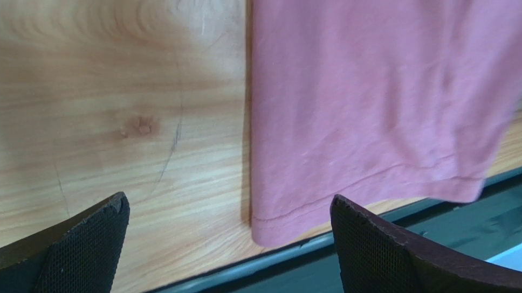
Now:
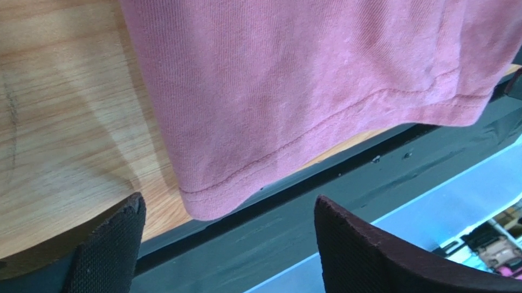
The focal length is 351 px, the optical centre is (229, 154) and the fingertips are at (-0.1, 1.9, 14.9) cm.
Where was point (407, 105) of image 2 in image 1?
[419, 179]
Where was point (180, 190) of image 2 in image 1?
[253, 221]
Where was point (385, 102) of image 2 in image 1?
[402, 175]
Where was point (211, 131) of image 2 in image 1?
[285, 174]
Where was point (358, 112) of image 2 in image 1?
[382, 179]
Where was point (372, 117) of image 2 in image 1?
[393, 186]
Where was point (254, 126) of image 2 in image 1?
[312, 176]
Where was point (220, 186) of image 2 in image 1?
[284, 217]
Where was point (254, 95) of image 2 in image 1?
[314, 152]
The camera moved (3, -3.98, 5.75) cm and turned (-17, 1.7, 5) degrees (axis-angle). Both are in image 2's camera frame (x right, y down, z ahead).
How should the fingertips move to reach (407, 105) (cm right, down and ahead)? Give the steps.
In image 1: (419, 179)
Lens distortion: small
Without the rotation = (419, 179) rotated by (17, -1.7, -5) degrees = (408, 57)
Disparity in y = 57 - 105 = -48 px
Pixels from centre = 57 - 154 = -97 px
Depth = (focal length × move down - pixels from centre × move ahead) / disparity = (351 × (-3.98) - (-97) × 5.75) / (-48) = (-1396.98 - (-557.75)) / (-48) = -839.23 / (-48) = 17.5 cm
Right of the camera = (x - centre x) × depth / focal length = (407 - 229) × 17.5 / 351 = 8.9 cm
Down from the camera = (y - centre y) × depth / focal length = (105 - 154) × 17.5 / 351 = -2.4 cm
Offset = (right, down, depth) - fingertips = (8.9, -2.4, 17.5) - (-0.1, 1.9, 14.9) = (9.0, -4.3, 2.6) cm
Between the fingers? no
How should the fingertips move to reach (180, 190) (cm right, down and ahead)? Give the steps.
In image 1: (253, 221)
Lens distortion: small
Without the rotation = (253, 221) rotated by (17, -1.7, -5) degrees = (243, 114)
Disparity in y = 114 - 190 = -76 px
Pixels from centre = 114 - 154 = -40 px
Depth = (focal length × move down - pixels from centre × move ahead) / disparity = (351 × (-3.98) - (-40) × 5.75) / (-76) = (-1396.98 - (-230)) / (-76) = -1166.98 / (-76) = 15.4 cm
Right of the camera = (x - centre x) × depth / focal length = (180 - 229) × 15.4 / 351 = -2.1 cm
Down from the camera = (y - centre y) × depth / focal length = (190 - 154) × 15.4 / 351 = 1.6 cm
Offset = (right, down, depth) - fingertips = (-2.1, 1.6, 15.4) - (-0.1, 1.9, 14.9) = (-2.0, -0.3, 0.5) cm
Between the fingers? maybe
